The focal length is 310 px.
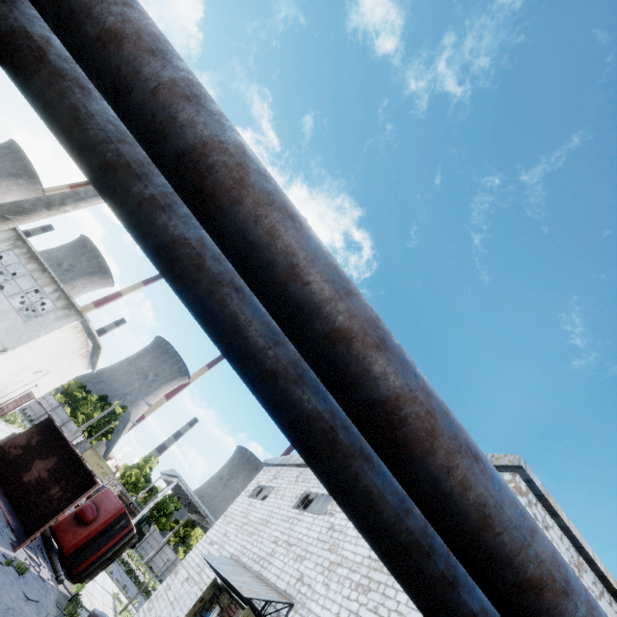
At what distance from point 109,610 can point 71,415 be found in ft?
142

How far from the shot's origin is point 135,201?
260 centimetres

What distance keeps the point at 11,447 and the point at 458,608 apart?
22009 mm

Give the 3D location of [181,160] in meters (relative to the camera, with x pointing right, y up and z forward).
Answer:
(-0.75, 0.88, 1.83)

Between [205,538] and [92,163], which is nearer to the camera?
[92,163]

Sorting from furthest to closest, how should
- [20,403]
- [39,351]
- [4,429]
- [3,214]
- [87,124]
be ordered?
1. [4,429]
2. [39,351]
3. [20,403]
4. [3,214]
5. [87,124]

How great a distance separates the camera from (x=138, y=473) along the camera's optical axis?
61.0 meters

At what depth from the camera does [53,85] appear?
8.50 feet

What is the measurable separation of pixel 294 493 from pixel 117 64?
62.3 ft

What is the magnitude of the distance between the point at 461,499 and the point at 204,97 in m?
2.89

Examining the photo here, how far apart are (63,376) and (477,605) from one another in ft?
131

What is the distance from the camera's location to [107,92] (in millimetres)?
1912

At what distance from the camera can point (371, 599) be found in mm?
8734

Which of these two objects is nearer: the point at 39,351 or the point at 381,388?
the point at 381,388

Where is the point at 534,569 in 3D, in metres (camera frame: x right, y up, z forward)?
(1.35, -1.55, 1.84)

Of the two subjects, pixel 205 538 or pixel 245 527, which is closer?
pixel 245 527

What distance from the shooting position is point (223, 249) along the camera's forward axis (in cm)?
197

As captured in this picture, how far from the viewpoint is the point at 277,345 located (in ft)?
8.79

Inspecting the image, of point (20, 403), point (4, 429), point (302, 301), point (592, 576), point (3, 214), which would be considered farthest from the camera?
point (4, 429)

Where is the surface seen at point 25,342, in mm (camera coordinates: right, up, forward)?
(-19318, -2337, 21062)

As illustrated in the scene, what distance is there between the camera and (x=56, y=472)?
15.5 metres

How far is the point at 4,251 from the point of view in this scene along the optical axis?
2250 centimetres

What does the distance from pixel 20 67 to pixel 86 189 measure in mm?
3624
